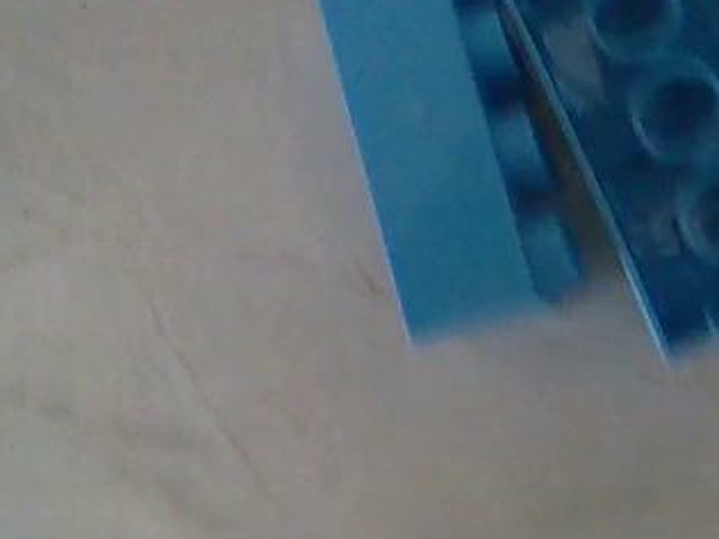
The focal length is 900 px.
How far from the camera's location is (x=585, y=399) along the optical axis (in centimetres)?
14.8

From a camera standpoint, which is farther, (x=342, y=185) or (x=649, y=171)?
(x=342, y=185)

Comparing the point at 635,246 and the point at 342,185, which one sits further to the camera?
the point at 342,185

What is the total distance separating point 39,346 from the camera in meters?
0.184

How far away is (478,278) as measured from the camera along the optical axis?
123 mm

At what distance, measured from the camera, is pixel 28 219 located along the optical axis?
0.611ft

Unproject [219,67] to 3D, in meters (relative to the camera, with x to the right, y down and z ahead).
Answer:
(-0.026, -0.038, 0.174)

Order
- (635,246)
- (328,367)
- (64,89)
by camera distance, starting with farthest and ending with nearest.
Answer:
(64,89)
(328,367)
(635,246)

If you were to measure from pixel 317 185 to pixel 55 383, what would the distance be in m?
0.068

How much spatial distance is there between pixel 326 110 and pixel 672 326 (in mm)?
75

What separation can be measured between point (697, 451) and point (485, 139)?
63 mm

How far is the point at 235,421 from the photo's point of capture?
0.553ft

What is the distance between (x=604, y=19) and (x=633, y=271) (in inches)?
1.47

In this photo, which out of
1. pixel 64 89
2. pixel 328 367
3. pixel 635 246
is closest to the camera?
pixel 635 246

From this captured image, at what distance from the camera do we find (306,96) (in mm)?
168

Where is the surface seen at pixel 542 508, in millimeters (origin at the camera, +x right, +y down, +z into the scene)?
(31, 41, 149)

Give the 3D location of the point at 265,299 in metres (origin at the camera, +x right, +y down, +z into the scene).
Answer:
(-0.017, 0.006, 0.168)

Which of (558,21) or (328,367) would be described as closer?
(558,21)

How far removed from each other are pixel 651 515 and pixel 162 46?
0.125m

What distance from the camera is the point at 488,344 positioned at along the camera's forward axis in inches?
6.05

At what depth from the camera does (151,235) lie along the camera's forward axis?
6.95 inches

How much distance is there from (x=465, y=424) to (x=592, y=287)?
0.032m

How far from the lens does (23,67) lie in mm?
188
